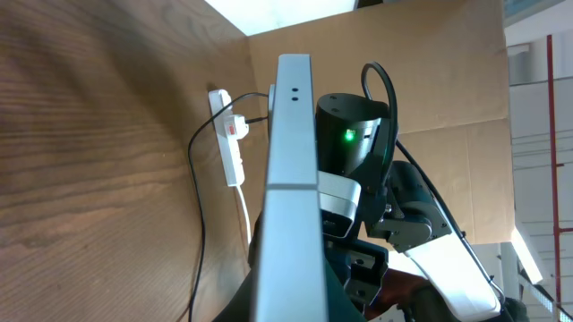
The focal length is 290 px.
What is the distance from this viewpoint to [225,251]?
56.9 cm

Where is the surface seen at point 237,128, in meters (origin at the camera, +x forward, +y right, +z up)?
(0.594, -0.105, 0.068)

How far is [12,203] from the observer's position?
21.2cm

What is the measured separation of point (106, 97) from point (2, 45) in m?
0.102

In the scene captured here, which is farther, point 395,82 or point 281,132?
point 395,82

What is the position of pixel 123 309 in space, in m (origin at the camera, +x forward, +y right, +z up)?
(0.300, -0.173, -0.154)

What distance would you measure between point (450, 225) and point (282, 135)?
24.3cm

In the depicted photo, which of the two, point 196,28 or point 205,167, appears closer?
point 205,167

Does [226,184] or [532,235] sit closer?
[226,184]

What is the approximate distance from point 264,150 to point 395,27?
0.573 m

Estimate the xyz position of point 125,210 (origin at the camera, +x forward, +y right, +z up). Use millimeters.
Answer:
(324, -183, -55)

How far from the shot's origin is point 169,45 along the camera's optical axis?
47.1cm

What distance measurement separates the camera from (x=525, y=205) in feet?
9.119

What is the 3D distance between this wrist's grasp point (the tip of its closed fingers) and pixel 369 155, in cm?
16.2

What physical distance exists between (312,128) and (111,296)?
0.304 metres

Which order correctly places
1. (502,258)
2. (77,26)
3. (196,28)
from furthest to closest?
(502,258) > (196,28) > (77,26)

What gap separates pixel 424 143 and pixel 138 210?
2.852ft

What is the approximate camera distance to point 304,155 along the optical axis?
0.285 ft

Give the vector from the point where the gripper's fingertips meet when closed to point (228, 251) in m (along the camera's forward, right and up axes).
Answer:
(0.488, -0.120, -0.148)

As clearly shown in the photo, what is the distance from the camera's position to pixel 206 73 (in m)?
0.604

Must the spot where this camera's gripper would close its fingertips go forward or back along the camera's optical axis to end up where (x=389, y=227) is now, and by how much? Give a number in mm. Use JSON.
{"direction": "forward", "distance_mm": 163}

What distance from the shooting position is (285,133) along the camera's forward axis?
94 mm

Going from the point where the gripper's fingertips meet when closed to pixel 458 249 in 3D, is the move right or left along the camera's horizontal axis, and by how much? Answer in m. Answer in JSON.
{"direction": "right", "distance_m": 0.170}

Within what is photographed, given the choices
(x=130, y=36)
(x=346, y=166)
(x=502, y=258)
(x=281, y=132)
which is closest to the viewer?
(x=281, y=132)

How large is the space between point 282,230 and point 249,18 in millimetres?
909

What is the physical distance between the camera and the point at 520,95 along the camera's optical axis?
2.667 m

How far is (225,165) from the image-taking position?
61.8cm
